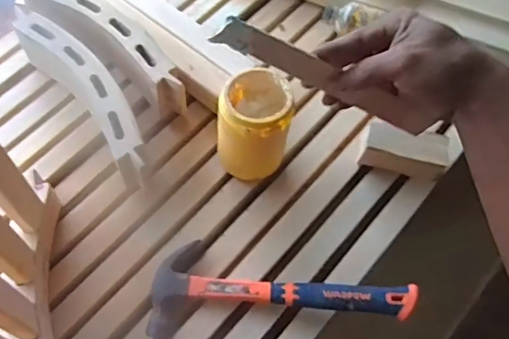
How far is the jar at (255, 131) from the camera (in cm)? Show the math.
Endpoints: (255, 67), (255, 182)
True size: about 15.8 cm
Apparent size = 182 - 67 = 115 px
Focal length: about 480 px
Distance = focal length * true size / apparent size = 480 * 15.8 / 115 = 65.9 cm
